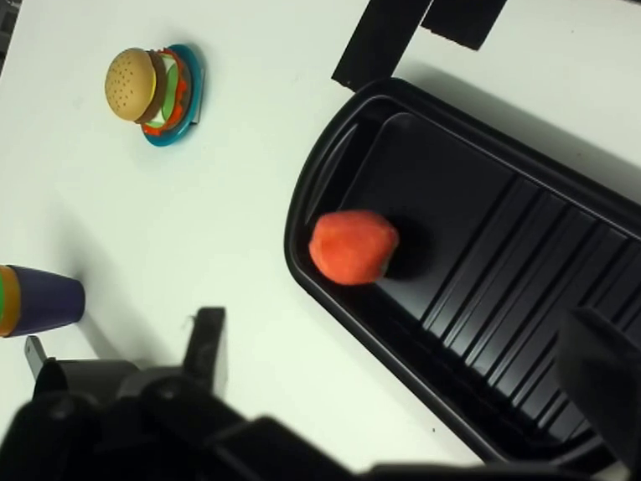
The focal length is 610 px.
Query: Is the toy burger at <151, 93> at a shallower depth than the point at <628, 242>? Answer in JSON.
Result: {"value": false}
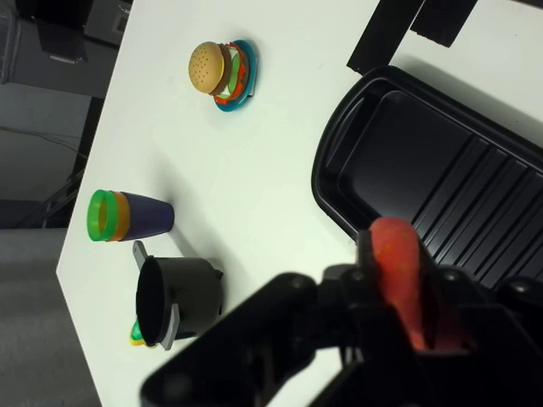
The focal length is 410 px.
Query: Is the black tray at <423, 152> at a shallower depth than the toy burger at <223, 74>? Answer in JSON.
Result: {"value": true}
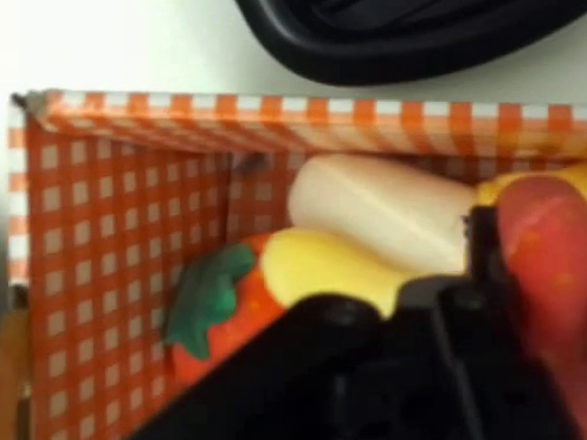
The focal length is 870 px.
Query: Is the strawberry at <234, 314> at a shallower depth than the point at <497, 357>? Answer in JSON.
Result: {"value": false}
